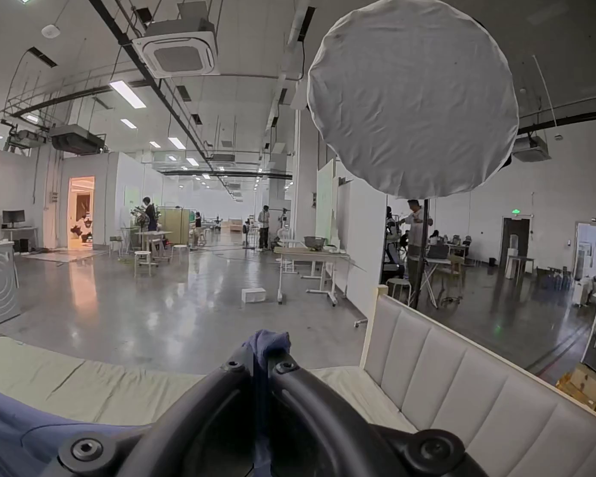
<question>Report the depth value at the surface at (324, 319). Use m.</question>
<answer>2.78 m.</answer>
<question>How far are the surface at (274, 155) and the surface at (390, 403) from each other in m?</question>
<answer>7.06 m.</answer>
<question>Would you say the surface at (401, 163) sits under 0.7 m away from the camera? Write 1 for yes and 0 for no.</question>
<answer>0</answer>
<question>From where this photo was taken, how far away is the surface at (274, 155) in m?</question>
<answer>6.99 m.</answer>
<question>Need to know the nearer one: the surface at (80, 321) or the surface at (94, 216).</question>
<answer>The surface at (80, 321).</answer>
<question>What's the camera's distance to the surface at (307, 202) in m?</question>
<answer>5.93 m.</answer>
